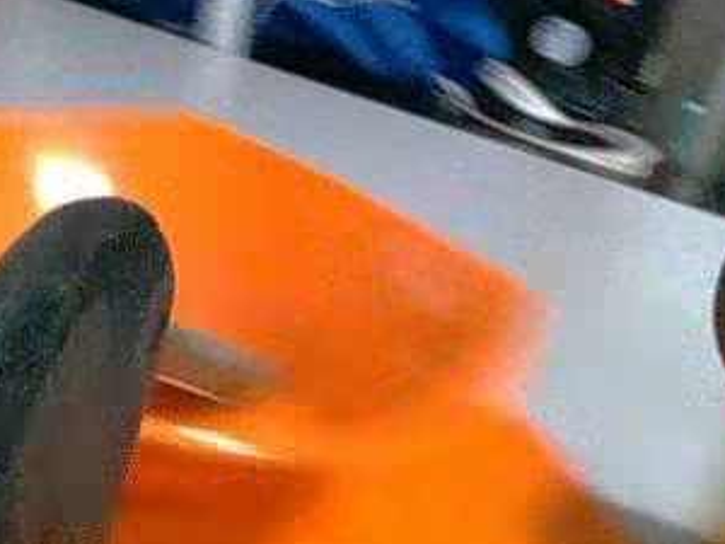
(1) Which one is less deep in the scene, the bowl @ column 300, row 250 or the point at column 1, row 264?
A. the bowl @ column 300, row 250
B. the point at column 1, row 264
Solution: B
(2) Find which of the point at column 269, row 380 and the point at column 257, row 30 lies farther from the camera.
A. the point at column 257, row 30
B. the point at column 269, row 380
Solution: A
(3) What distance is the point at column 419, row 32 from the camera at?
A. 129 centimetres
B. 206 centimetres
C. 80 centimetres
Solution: C
